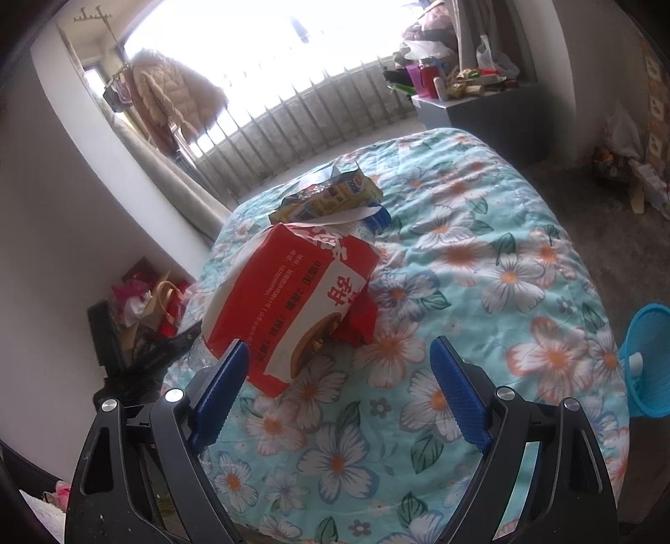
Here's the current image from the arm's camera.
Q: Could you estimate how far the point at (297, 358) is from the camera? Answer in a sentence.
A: The point at (297, 358) lies at roughly 19.8 centimetres from the camera.
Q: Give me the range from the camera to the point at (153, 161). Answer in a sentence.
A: The z-distance from the camera to the point at (153, 161) is 101.8 centimetres.
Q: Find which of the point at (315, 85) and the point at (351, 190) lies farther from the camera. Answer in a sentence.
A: Of the point at (315, 85) and the point at (351, 190), the one with the larger depth is the point at (315, 85).
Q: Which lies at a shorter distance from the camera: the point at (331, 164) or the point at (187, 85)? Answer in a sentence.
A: Comparing how far the point at (331, 164) and the point at (187, 85) are from the camera, the nearer is the point at (331, 164).
